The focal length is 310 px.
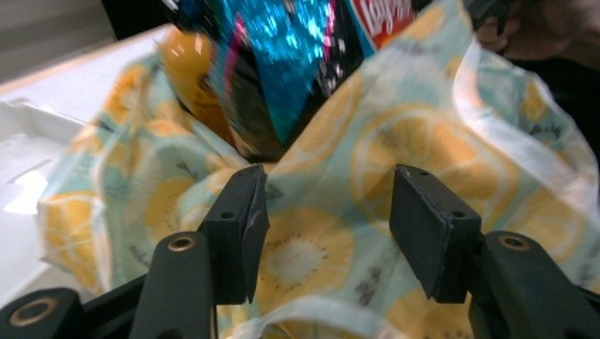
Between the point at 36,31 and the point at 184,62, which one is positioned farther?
the point at 36,31

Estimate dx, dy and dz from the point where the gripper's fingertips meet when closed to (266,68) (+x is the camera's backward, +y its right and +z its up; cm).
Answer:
(-1.7, -2.4, 5.0)

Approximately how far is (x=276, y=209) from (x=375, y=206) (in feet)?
0.11

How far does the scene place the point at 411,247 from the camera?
3.33 inches

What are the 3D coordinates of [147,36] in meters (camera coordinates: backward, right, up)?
(-0.536, -0.268, 0.236)

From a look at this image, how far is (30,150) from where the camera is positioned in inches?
11.24

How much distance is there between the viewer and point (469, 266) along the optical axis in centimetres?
6.8

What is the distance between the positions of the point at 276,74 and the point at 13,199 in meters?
0.25

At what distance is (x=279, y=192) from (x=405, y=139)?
0.151ft

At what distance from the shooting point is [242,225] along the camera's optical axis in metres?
0.07

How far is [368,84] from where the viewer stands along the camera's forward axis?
0.398 feet

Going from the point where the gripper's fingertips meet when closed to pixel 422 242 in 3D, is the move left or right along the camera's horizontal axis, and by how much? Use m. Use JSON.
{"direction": "right", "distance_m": 0.022}

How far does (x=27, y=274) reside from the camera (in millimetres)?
197

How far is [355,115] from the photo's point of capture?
0.398 ft

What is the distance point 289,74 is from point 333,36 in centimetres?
2.6

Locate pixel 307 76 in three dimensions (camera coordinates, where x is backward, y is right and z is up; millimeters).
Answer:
(-132, 3, 40)

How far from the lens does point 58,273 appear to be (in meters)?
0.17

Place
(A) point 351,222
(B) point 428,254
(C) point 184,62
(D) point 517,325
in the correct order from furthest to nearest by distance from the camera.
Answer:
(C) point 184,62 → (A) point 351,222 → (B) point 428,254 → (D) point 517,325

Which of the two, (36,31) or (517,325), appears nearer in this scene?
(517,325)

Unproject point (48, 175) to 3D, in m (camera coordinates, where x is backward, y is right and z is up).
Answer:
(-0.262, -0.217, -0.005)

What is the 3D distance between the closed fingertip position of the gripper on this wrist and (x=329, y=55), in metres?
0.06

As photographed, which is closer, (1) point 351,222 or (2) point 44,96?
(1) point 351,222

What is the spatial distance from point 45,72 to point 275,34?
490 mm

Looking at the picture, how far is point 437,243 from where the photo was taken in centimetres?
7.1

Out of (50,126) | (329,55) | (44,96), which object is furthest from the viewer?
(44,96)

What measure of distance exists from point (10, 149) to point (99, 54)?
0.927ft

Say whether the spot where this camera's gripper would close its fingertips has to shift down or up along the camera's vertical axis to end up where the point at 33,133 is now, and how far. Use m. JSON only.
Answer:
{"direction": "up", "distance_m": 0.043}
